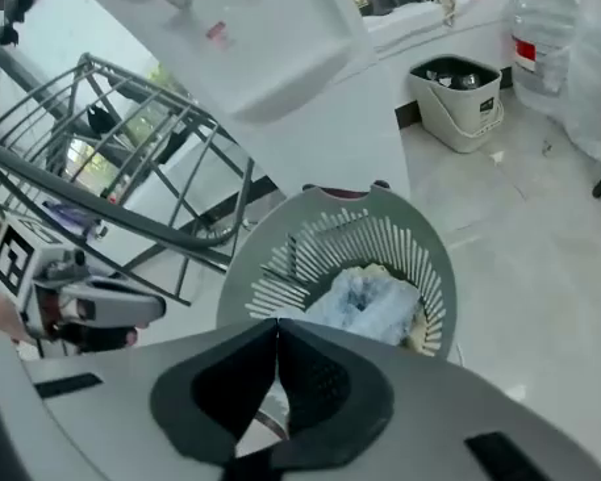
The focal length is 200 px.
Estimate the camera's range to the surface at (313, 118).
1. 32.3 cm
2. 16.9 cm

1. 32.3 cm

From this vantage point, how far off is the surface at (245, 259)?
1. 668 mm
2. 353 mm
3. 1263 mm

2. 353 mm

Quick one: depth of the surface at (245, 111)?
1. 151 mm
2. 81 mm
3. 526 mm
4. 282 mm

4. 282 mm

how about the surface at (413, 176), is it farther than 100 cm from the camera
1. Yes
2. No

2. No

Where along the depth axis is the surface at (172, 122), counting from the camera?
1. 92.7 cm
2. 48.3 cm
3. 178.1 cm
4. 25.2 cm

2. 48.3 cm

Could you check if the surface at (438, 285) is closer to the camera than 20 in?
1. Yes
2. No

1. Yes

